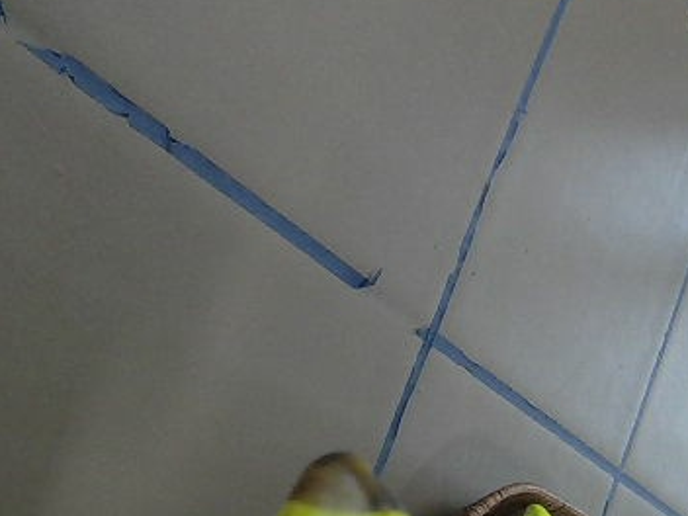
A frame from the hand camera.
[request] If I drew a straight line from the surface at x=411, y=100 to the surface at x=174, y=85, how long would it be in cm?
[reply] 18.9
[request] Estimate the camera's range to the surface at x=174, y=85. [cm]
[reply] 43.0
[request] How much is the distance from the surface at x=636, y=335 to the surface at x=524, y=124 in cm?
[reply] 31.8
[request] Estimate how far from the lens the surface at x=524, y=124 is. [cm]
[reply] 68.2
